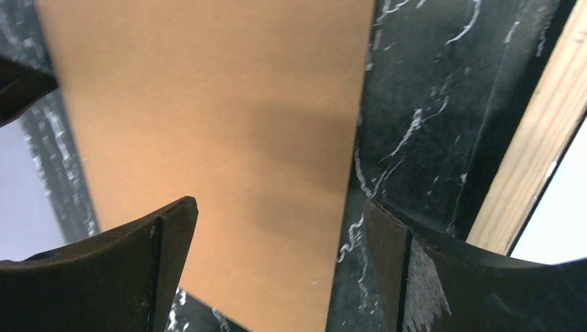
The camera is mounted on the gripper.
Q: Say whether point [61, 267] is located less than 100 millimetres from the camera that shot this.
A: Yes.
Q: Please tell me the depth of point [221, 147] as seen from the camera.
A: 218 millimetres.
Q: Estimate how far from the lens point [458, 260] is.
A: 69 millimetres.
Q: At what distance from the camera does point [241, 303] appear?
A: 279 millimetres.
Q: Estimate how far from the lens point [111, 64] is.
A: 248 millimetres.
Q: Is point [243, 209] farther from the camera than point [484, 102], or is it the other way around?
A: Point [243, 209].
